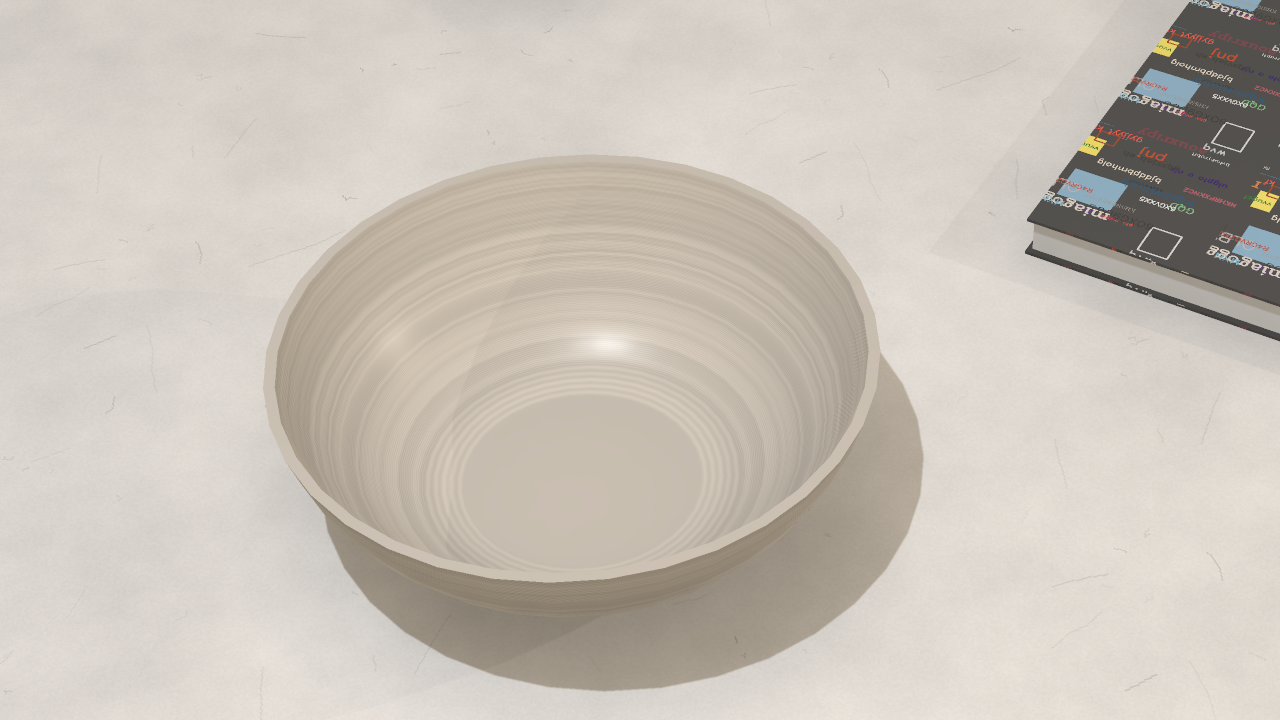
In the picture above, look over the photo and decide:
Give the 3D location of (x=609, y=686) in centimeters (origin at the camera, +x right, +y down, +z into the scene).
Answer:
(-0.8, 8.3, 68.7)

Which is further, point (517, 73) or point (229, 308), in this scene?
point (517, 73)

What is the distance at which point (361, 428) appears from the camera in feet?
2.399

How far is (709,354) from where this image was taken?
756 millimetres

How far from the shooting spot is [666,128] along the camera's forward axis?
849 mm

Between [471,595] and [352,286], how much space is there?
118 mm

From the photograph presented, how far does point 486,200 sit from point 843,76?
0.517ft

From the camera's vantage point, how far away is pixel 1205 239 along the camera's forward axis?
77.9 cm

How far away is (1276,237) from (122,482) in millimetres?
335

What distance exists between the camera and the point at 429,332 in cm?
75.6

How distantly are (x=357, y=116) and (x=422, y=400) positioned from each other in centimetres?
14.5

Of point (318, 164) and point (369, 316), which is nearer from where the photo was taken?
point (369, 316)

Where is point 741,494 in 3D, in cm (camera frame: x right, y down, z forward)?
(2.7, 3.6, 72.5)

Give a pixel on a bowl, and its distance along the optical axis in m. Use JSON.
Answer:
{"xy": [572, 381], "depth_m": 0.761}

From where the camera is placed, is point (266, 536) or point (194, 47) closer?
point (266, 536)

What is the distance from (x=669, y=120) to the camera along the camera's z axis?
85.1 cm

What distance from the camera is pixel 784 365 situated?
29.09 inches

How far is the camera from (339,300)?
0.737 metres
